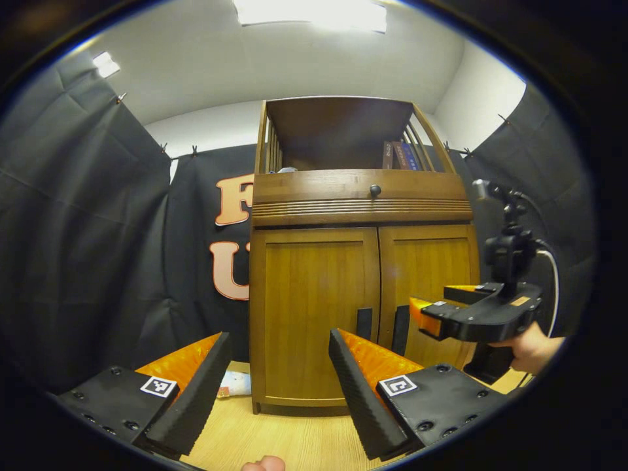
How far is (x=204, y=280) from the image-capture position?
93.1 centimetres

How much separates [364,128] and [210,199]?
2.844ft

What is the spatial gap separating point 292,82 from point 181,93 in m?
1.311

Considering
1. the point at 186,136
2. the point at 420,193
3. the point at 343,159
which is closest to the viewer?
the point at 420,193

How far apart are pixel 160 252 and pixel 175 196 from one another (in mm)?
391

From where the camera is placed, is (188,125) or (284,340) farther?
(188,125)

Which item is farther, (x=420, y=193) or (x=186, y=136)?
(x=186, y=136)

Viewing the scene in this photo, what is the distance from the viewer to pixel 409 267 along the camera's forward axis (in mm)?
418

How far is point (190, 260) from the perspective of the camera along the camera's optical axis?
94.5cm

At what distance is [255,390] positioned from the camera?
37.0 cm

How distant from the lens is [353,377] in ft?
0.277

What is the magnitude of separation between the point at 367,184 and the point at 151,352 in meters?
1.156

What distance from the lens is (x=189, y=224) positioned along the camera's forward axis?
98.3cm

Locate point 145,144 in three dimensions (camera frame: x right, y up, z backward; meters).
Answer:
(-0.875, 0.585, -0.754)

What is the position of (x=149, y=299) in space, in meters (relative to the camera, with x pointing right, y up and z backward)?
(-0.751, -0.344, -0.709)

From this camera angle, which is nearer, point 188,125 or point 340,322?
point 340,322

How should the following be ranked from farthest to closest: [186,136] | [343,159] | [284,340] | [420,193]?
1. [186,136]
2. [343,159]
3. [420,193]
4. [284,340]

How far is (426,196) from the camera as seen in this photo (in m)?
0.470

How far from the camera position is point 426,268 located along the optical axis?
0.415 metres

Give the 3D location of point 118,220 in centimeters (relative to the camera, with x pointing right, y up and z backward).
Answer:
(-81.7, 8.3, -59.8)

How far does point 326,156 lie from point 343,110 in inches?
10.74

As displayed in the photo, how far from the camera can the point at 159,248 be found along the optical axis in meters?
0.841

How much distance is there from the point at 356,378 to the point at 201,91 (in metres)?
2.802
